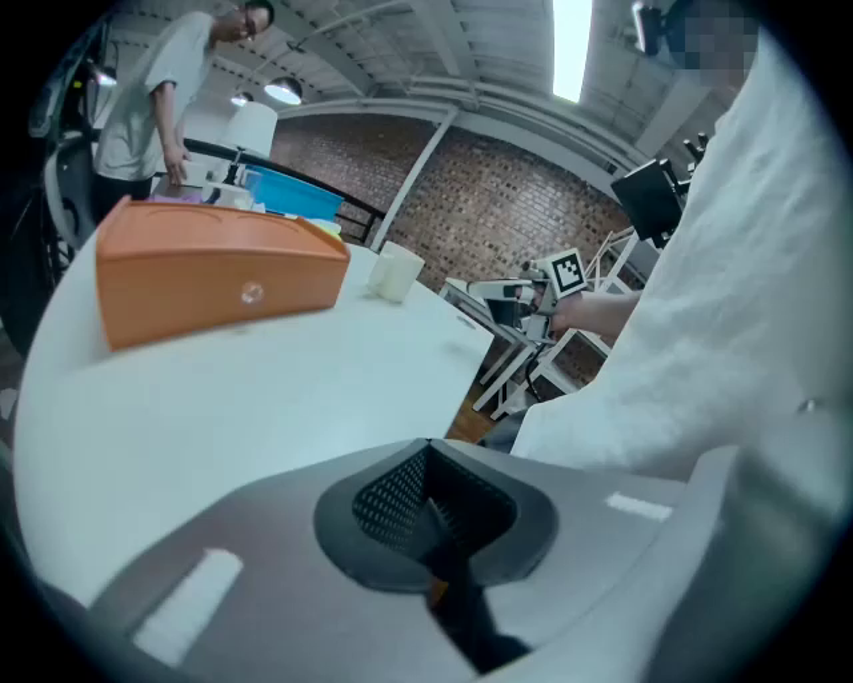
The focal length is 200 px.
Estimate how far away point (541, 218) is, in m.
1.623
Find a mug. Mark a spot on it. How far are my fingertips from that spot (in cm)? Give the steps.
Where the fingertips would meet: pixel (439, 433), depth ≈ 11.0 cm
Mug: pixel (395, 272), depth ≈ 36.8 cm
Ahead = object depth - fingertip depth = 36.8 - 11.0 = 25.8 cm
Right of the fingertips ≈ -6.6 cm
Down from the fingertips ≈ -18.3 cm
Straight-line distance = √(ahead² + right² + down²) = √(25.8² + (-6.6)² + (-18.3)²) = 32.3 cm
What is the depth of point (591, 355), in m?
1.590
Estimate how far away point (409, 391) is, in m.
0.209
